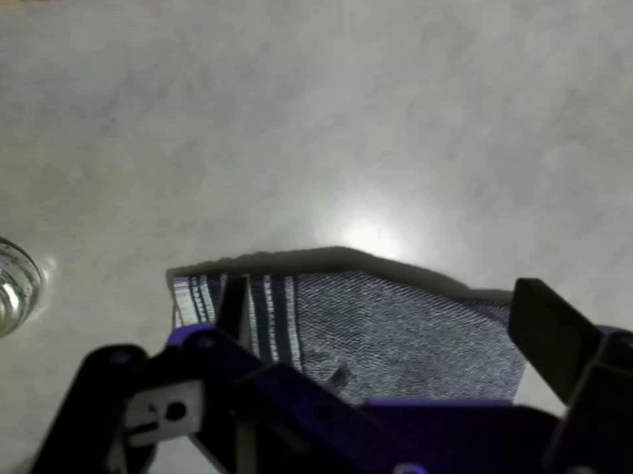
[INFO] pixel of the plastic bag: not in frame
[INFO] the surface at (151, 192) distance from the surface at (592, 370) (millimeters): 374
